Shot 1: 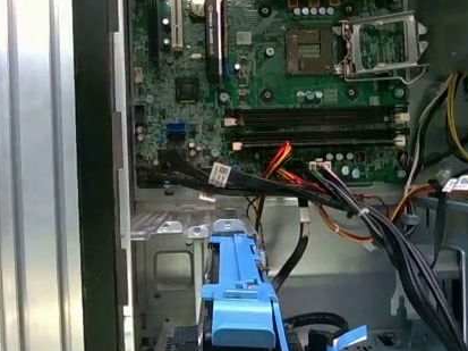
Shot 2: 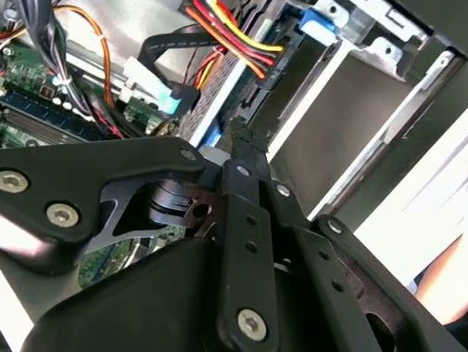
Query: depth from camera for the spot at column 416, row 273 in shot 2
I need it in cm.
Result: 49.8 centimeters, roughly.
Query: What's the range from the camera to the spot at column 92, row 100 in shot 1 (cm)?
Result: Looks like 24.0 centimeters.
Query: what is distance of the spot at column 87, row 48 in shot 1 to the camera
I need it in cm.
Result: Its depth is about 23.8 centimeters.
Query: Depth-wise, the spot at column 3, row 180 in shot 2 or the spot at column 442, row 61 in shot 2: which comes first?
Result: The spot at column 3, row 180 in shot 2 is nearer.
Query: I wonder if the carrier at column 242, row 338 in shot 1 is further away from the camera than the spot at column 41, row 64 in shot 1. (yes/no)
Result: no
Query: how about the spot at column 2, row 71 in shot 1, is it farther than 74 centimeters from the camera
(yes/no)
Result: no
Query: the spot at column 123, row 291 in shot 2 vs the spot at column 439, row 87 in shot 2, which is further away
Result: The spot at column 439, row 87 in shot 2 is further away.
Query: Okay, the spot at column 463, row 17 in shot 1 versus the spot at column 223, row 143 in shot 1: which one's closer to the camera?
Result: The spot at column 463, row 17 in shot 1, by the look of it.
